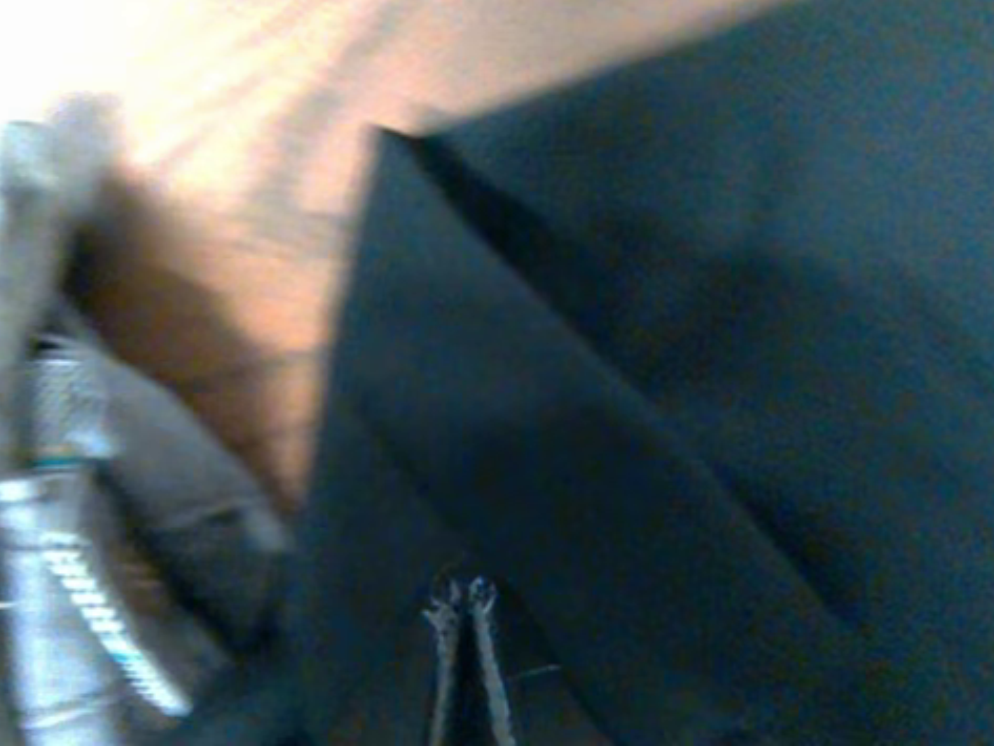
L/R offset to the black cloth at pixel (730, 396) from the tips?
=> Estimate: 4.4 centimetres right.
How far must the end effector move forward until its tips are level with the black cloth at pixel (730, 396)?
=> Something like 2.9 centimetres.
